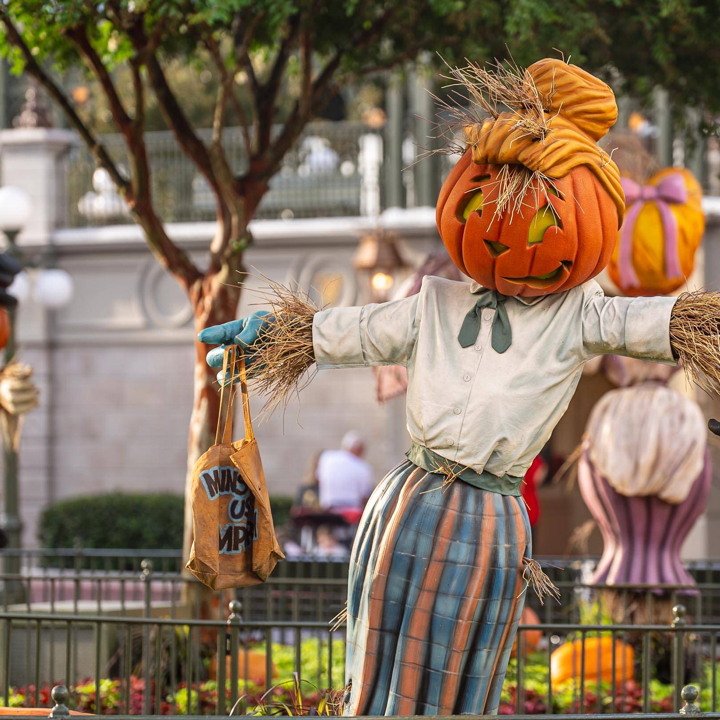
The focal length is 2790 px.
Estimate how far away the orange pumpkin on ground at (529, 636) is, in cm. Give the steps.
Edges: (528, 606), (514, 656)
True size ≈ 33.9 cm
Size in pixels = √((528 − 514)² + (656 − 606)²) = 52 px
Depth = focal length × true size / size in pixels = 2790 × 33.9 / 52 = 1818.9 cm
